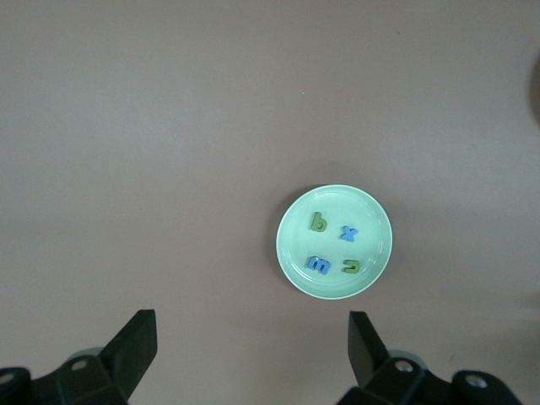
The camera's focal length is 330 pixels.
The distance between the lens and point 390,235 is 55.7 centimeters.
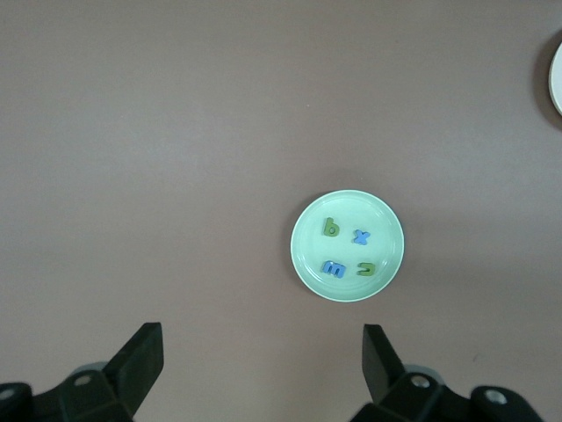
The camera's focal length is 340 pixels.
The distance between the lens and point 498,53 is 59.2 centimeters.
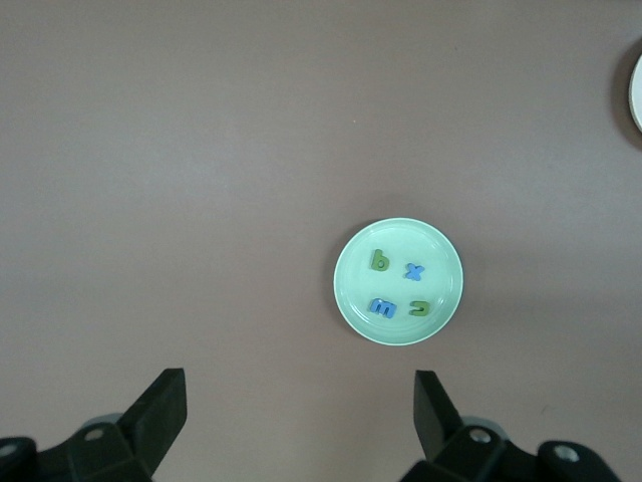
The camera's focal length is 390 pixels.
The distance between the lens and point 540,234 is 62.0 centimeters.
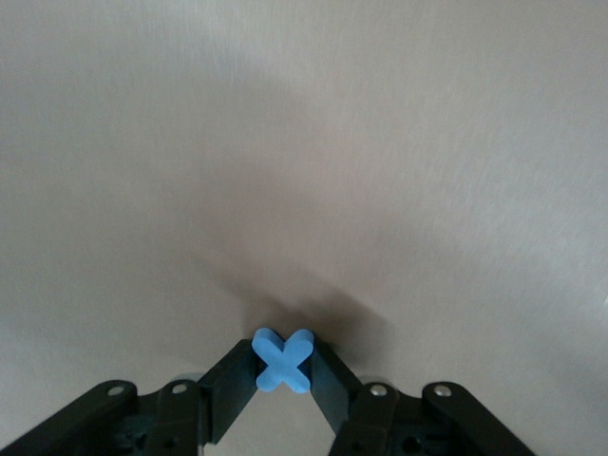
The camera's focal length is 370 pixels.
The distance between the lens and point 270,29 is 12.9 centimeters.
